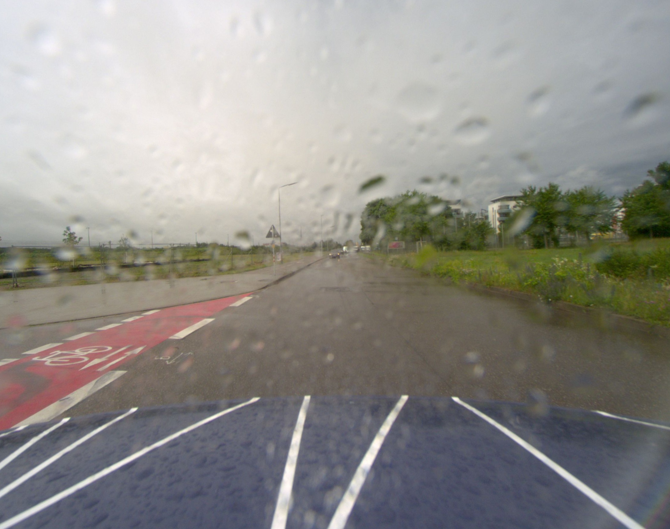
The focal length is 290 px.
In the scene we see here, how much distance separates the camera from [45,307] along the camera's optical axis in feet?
27.5

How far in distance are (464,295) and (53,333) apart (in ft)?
43.1

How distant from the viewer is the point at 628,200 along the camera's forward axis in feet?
152

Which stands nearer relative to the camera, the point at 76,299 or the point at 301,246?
the point at 76,299

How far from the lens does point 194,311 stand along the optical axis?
7783mm

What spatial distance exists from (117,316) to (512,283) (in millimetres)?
11279

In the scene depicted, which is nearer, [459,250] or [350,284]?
[350,284]

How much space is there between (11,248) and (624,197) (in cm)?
6762

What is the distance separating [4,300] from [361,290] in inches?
542

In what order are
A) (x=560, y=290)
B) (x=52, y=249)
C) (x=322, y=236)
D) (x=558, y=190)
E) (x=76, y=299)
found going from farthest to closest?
(x=322, y=236) > (x=558, y=190) > (x=52, y=249) > (x=76, y=299) > (x=560, y=290)

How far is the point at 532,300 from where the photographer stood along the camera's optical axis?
8155 millimetres

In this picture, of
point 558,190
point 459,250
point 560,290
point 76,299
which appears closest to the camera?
point 560,290

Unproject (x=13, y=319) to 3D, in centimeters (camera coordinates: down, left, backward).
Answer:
(149, 873, -708)

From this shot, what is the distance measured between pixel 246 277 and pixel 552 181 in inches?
1677

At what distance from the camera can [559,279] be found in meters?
7.73

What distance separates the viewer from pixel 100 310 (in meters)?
7.95

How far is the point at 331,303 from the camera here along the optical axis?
345 inches

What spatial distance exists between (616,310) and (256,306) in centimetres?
803

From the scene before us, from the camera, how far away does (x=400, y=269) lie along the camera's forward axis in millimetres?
21167

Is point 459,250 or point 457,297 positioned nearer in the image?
point 457,297

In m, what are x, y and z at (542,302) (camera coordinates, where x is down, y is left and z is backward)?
(0.92, -5.11, -7.80)

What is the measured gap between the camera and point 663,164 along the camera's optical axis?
25719 millimetres

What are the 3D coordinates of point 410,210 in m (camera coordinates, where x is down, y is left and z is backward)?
(-6.33, -8.66, -34.55)
